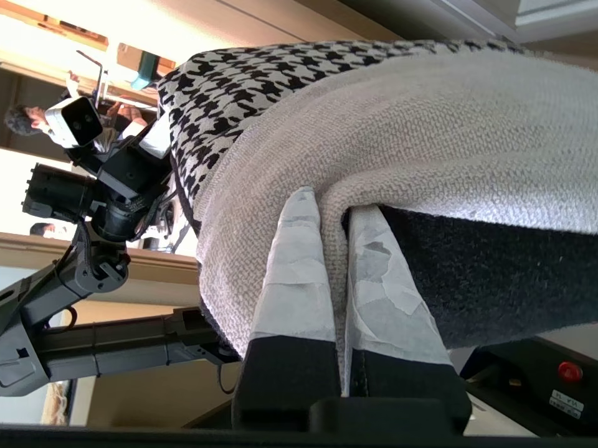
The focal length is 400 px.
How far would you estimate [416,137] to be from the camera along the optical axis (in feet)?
0.481

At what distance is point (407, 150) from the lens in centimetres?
14.5

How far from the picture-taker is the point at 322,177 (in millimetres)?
147

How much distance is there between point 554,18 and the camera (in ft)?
2.931

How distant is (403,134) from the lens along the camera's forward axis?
14.8 centimetres

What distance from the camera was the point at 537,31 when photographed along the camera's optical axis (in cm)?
94.0

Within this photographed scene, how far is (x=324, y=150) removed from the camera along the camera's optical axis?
15.1cm

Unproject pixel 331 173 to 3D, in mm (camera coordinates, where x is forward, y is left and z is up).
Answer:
(148, -12, 19)

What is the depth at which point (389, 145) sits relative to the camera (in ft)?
0.485

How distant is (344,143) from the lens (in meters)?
0.152
